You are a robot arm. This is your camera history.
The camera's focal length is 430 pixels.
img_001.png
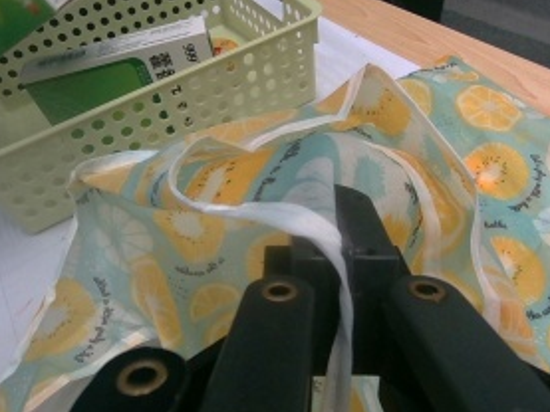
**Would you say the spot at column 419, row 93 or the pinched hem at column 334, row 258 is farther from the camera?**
The spot at column 419, row 93.

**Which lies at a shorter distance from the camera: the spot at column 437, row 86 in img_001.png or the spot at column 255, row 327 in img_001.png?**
The spot at column 255, row 327 in img_001.png.

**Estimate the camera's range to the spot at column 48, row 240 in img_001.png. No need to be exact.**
34 centimetres.

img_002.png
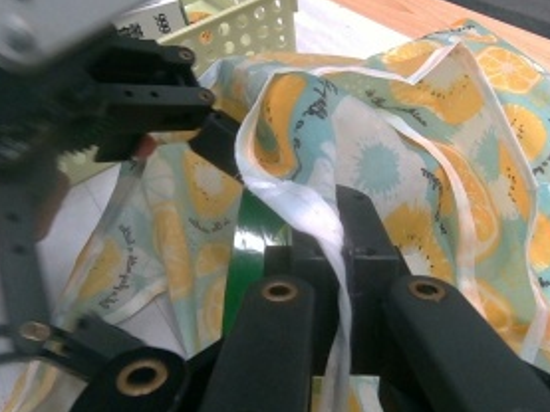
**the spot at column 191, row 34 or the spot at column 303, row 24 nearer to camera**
The spot at column 191, row 34.

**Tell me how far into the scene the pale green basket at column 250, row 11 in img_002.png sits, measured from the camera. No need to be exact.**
31 centimetres.

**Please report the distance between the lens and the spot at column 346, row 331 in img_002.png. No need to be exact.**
8 centimetres.

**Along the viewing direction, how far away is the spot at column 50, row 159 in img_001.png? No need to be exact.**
30 centimetres.

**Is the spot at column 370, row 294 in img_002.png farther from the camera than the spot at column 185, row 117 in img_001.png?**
Nope.

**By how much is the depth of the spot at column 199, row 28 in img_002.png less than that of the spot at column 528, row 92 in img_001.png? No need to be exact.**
9 centimetres.

